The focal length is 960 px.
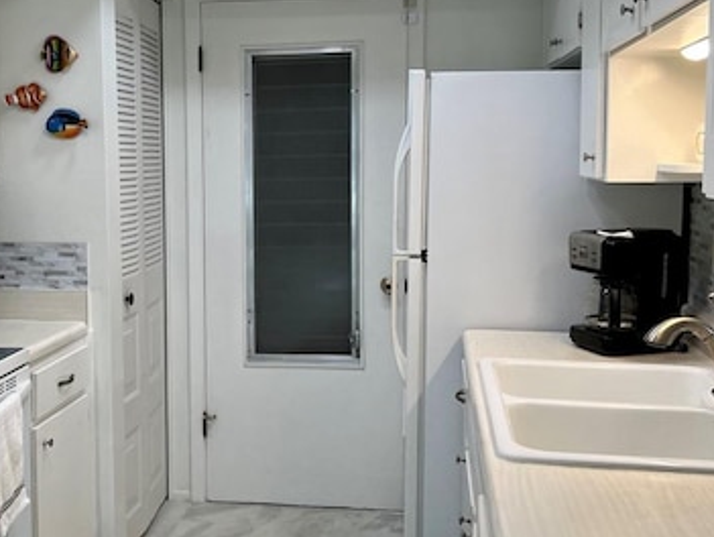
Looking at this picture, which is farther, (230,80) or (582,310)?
(230,80)

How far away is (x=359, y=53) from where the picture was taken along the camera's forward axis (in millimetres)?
3710

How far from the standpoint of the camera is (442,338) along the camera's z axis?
299 cm

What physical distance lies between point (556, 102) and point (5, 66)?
5.65ft

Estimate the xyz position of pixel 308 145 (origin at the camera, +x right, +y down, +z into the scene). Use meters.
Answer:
(-0.20, -0.49, 3.78)

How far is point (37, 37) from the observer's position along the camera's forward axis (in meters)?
2.92

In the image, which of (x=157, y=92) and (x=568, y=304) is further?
(x=157, y=92)

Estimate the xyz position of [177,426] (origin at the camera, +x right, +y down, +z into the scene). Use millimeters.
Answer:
(-742, 652, 3917)

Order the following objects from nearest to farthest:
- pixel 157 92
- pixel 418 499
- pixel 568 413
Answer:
pixel 568 413 < pixel 418 499 < pixel 157 92

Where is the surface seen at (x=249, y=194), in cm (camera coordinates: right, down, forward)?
(-43, -30, 379)

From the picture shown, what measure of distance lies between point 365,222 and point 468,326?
930 millimetres

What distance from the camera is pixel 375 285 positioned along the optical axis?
3812 mm

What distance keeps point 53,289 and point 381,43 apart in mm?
1579

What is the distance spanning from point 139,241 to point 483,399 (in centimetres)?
172

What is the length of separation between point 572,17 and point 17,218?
1.84 m

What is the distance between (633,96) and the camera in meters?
2.46

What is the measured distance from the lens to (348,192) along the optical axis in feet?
12.4

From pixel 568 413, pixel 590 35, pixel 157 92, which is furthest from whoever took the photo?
pixel 157 92

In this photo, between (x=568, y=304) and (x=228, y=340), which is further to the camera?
(x=228, y=340)

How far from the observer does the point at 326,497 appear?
3.93 meters

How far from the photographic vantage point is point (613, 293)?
2.65 m

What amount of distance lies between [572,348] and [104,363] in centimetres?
145

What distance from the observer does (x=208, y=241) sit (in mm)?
3826
